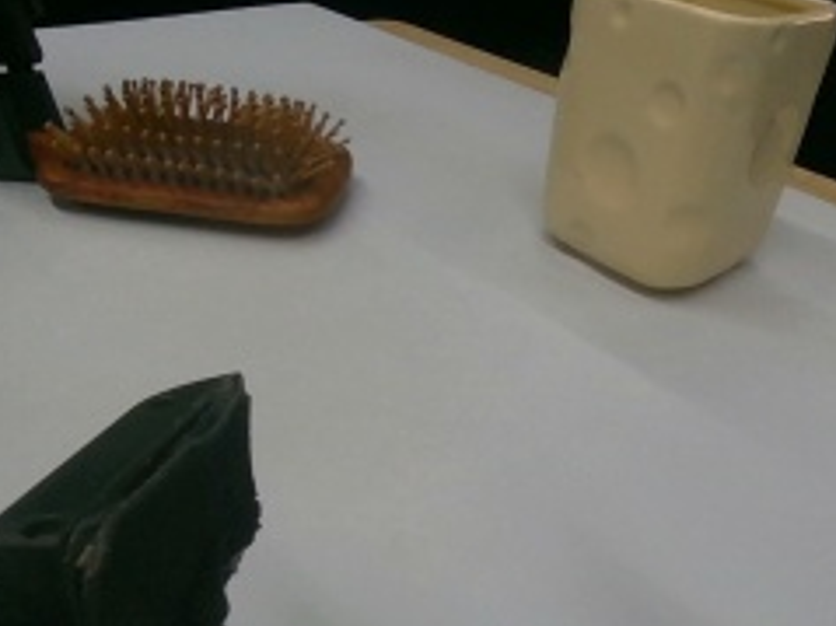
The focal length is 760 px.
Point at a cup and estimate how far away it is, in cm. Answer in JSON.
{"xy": [701, 47], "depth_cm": 25.5}
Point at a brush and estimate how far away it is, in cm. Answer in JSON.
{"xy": [176, 148], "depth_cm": 32.3}
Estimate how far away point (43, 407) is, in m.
0.228
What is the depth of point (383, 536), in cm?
20.2
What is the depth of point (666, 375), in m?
0.273
